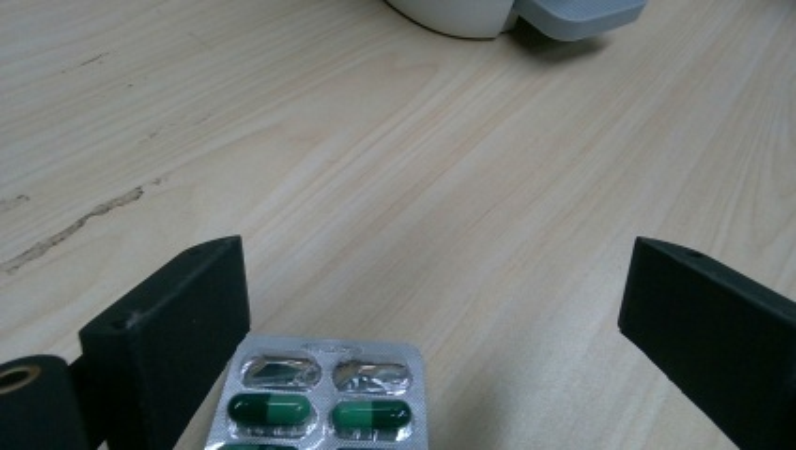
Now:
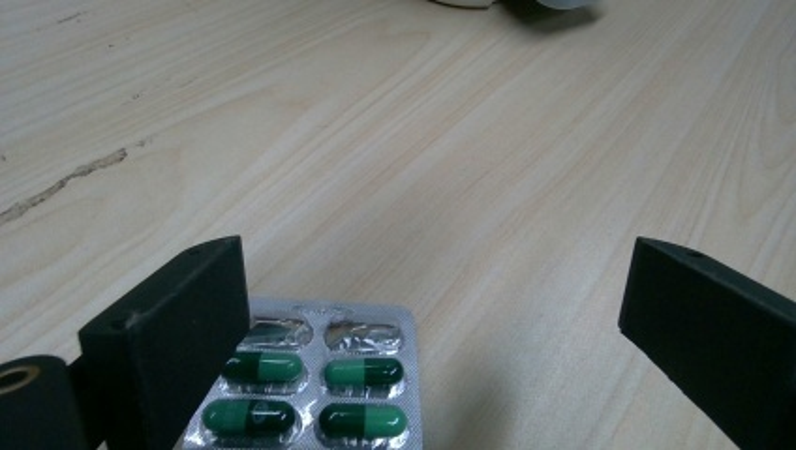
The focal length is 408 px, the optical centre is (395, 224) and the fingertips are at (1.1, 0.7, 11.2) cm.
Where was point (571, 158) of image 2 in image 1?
[580, 189]
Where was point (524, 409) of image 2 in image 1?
out of view
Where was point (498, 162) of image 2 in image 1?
[506, 194]
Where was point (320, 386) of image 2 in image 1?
[327, 428]
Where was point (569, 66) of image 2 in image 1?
[577, 95]
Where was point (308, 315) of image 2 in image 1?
[317, 355]
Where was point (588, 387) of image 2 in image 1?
[600, 428]
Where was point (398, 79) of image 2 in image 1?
[407, 113]
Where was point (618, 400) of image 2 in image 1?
[631, 442]
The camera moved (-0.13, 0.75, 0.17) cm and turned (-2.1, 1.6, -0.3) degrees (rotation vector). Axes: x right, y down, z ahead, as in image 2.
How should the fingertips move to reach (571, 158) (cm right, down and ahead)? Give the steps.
Same point in image 1: (580, 189)
Lens distortion: small
Corrected for the turn = (580, 189) rotated by (2.1, -1.6, 0.3) degrees = (567, 175)
Shift in y = 175 - 158 = 17 px
Pixels from centre = 175 - 224 = -49 px
Depth = (focal length * move down - pixels from centre * move ahead) / shift = (408 * 0.75 - (-49) * 0.17) / 17 = (306 - (-8.33)) / 17 = 314.33 / 17 = 18.5 cm
Right of the camera = (x - centre x) * depth / focal length = (571 - 395) * 18.5 / 408 = 8.0 cm
Down from the camera = (y - centre y) * depth / focal length = (158 - 224) * 18.5 / 408 = -3.0 cm
From the fingertips = (right, down, depth) - fingertips = (8.0, -3.0, 18.5) - (1.1, 0.7, 11.2) = (6.9, -3.7, 7.3) cm
Would the fingertips close on that exact spot? no
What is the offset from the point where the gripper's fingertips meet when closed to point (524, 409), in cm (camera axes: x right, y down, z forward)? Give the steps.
Same point in image 1: out of view, so can't triangulate
Depth ≈ 12.0 cm
Right of the camera = (x - centre x) * depth / focal length = (524 - 395) * 12.0 / 408 = 3.8 cm
Down from the camera = (y - centre y) * depth / focal length = (409 - 224) * 12.0 / 408 = 5.4 cm
From the fingertips = (right, down, depth) - fingertips = (3.8, 5.4, 12.0) - (1.1, 0.7, 11.2) = (2.7, 4.7, 0.8) cm
Would the fingertips close on that exact spot? no
